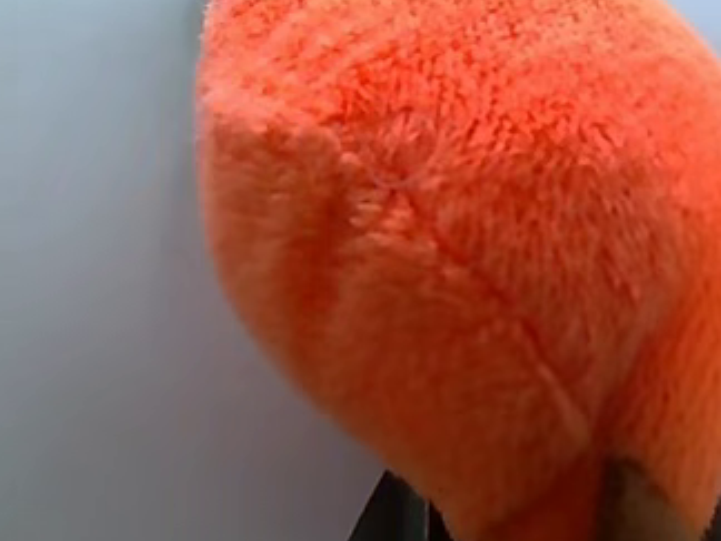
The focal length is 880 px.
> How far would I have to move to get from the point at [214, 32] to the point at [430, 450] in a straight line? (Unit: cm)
Best guess: 4.1 centimetres.
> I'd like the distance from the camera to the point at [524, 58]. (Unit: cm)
6.6 centimetres, roughly.
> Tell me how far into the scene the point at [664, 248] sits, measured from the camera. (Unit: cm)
Its depth is about 6.1 centimetres.
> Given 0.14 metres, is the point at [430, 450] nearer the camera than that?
Yes
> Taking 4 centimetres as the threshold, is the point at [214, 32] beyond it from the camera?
Yes
